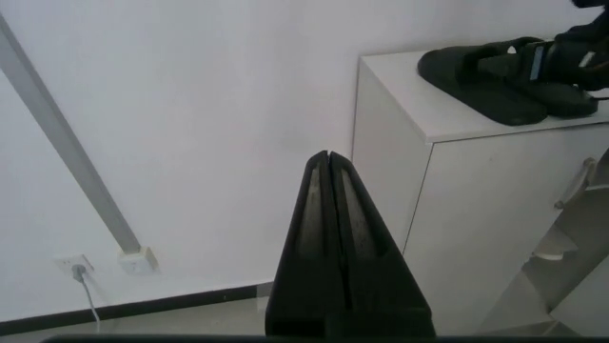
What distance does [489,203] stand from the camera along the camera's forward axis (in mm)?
384

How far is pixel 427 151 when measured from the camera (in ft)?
1.053

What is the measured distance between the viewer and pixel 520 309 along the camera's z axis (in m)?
0.760

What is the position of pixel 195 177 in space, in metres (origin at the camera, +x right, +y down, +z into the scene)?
(-0.215, 0.005, 0.627)

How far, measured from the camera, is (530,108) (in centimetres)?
32.3

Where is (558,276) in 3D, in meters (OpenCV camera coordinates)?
(0.589, 0.235, 0.714)

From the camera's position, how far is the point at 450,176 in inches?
13.37

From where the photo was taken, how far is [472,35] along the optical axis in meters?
0.527

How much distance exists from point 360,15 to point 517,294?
0.774m

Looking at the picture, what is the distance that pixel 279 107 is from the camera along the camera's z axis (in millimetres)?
556

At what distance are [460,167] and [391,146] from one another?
10.2 centimetres

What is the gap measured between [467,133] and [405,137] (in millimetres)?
70

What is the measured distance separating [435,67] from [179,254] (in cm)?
68.8

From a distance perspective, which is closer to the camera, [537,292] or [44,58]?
[44,58]

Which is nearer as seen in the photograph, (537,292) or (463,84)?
(463,84)

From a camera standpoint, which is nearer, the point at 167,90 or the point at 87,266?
the point at 167,90

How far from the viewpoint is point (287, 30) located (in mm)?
480

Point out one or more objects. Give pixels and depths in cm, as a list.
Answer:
- slippers (497, 97): 34.7 cm
- cabinet (477, 219): 40.2 cm
